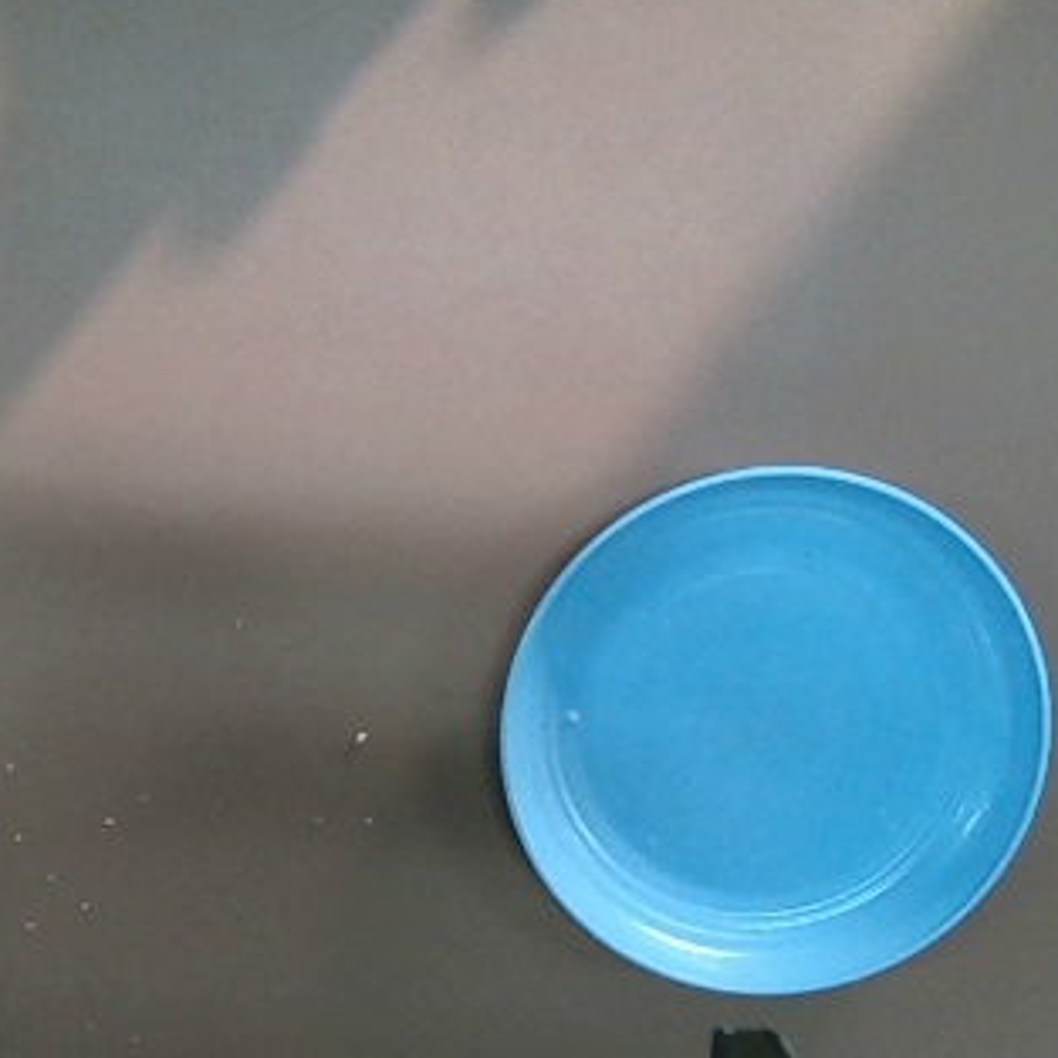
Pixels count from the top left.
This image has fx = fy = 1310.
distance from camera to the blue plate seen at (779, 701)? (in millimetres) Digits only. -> 492
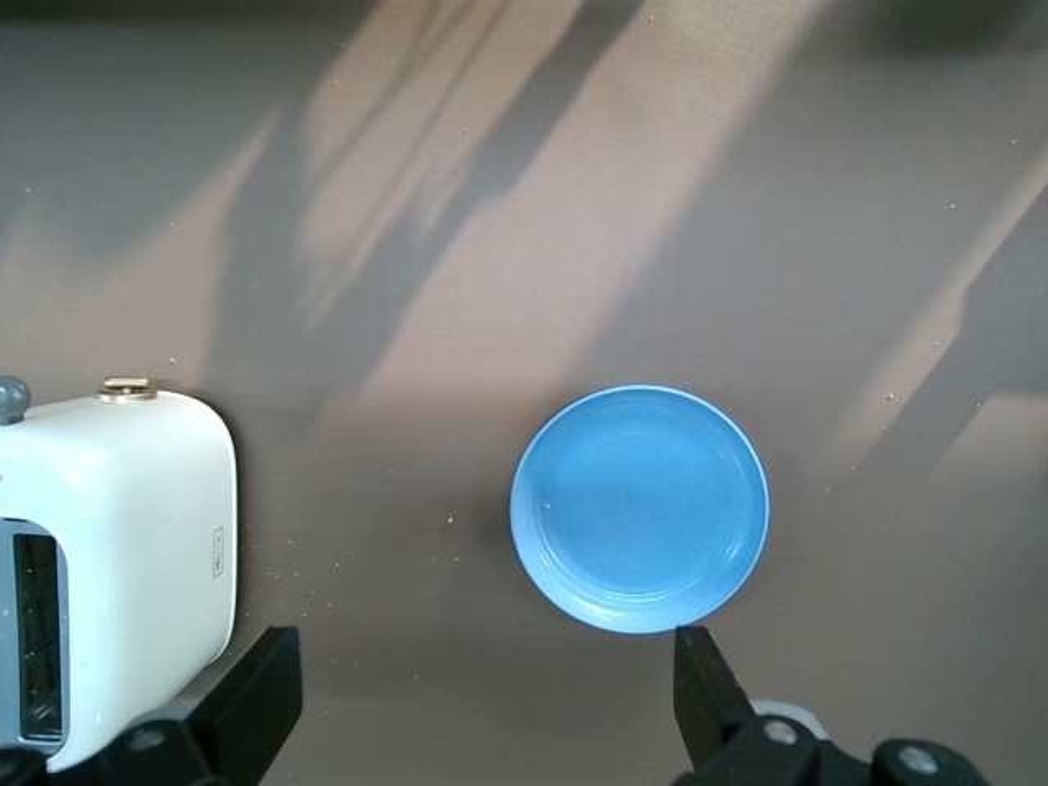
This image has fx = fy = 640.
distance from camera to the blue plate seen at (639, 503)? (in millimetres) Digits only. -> 509
